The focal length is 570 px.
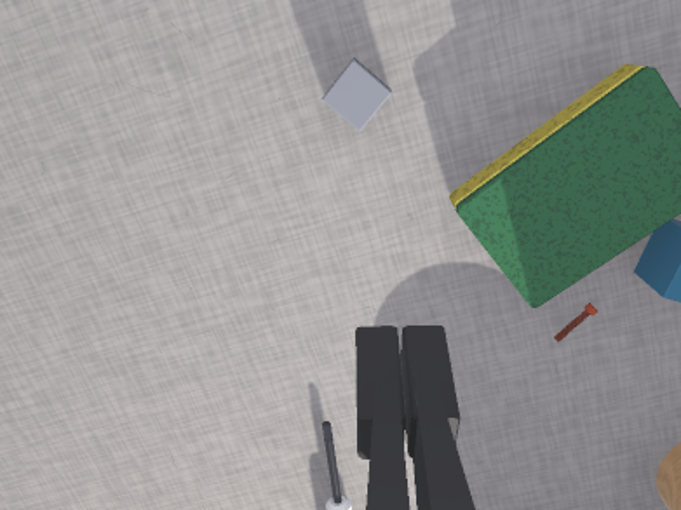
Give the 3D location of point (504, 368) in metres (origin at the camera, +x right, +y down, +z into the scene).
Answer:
(0.089, 0.061, 0.311)

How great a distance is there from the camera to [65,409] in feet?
1.08

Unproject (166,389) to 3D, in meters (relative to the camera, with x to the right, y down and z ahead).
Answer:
(-0.098, 0.075, 0.323)

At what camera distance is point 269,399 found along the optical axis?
1.062 feet

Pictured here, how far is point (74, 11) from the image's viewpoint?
0.828ft

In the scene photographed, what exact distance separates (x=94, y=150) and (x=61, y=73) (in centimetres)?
3.7

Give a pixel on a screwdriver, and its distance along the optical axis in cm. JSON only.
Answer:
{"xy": [338, 503], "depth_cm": 33.6}

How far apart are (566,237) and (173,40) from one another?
0.651 feet

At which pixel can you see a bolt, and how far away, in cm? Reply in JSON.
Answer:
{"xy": [575, 322], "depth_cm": 29.5}

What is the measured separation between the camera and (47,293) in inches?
11.97

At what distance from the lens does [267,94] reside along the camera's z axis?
263 mm

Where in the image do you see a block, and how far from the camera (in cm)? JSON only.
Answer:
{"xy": [356, 94], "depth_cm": 24.1}

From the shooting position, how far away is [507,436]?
327mm

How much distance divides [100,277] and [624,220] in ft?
0.84

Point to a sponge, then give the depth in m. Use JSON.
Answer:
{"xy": [587, 183], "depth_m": 0.247}

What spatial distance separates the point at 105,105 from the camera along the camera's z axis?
267 millimetres

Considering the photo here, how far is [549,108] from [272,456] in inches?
9.56

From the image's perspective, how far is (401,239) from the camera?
0.29 meters
